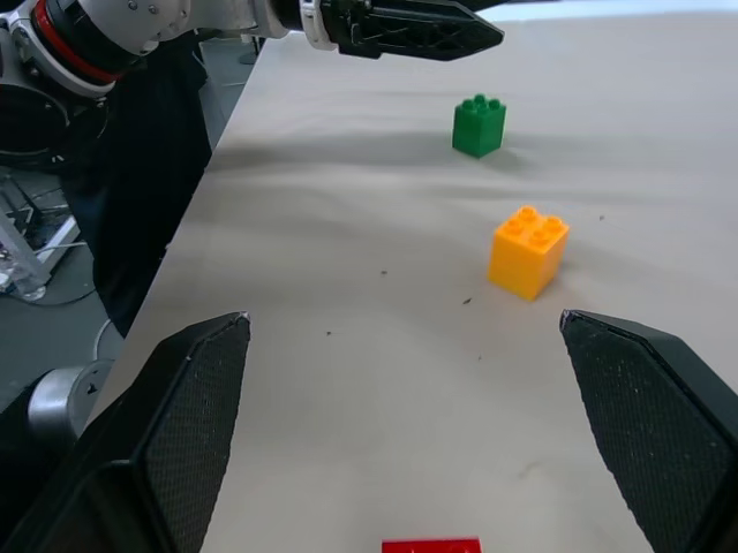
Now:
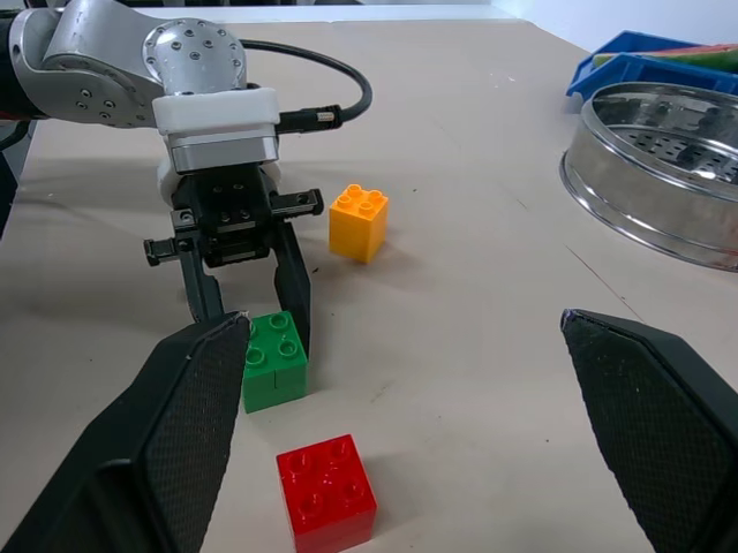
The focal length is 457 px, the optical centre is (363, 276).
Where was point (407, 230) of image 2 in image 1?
[587, 267]
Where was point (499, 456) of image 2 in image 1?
out of view
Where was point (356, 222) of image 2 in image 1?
[524, 253]
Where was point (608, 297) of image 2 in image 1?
out of view
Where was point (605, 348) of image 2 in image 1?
on the gripper
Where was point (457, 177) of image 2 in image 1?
[662, 207]
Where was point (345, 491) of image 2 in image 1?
out of view
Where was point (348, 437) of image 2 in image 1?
[474, 538]
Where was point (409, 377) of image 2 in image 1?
[566, 460]
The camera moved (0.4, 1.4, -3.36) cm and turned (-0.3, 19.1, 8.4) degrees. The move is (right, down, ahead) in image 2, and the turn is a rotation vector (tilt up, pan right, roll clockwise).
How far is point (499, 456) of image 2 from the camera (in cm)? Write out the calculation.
Match in image 1: out of view, so can't triangulate
Estimated depth ≈ 20.9 cm
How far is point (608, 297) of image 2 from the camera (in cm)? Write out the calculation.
Match in image 1: out of view, so can't triangulate
Estimated depth ≈ 30.0 cm
